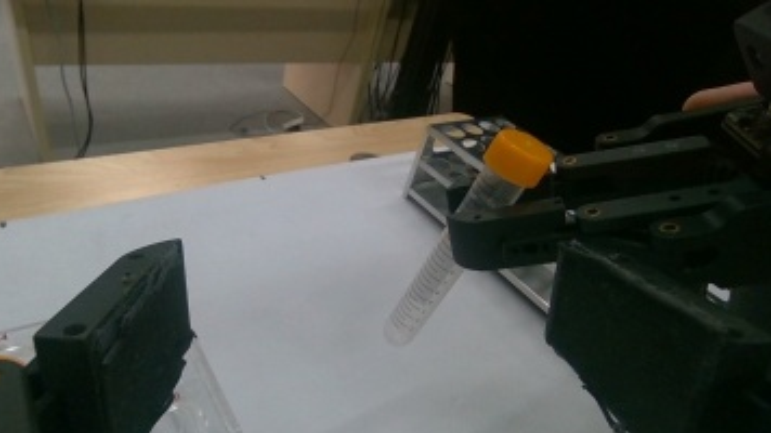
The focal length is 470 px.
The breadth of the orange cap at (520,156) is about 2.0 cm.
